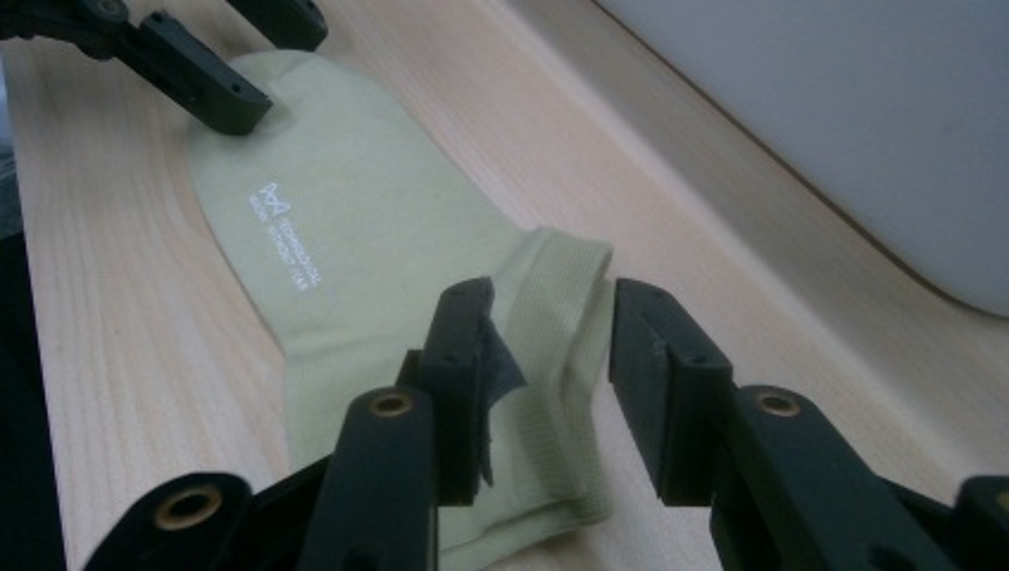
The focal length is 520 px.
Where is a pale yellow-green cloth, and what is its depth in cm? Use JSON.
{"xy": [355, 224], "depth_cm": 16.8}
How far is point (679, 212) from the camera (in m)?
0.169
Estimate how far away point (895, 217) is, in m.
0.143
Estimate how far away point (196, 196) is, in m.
0.180
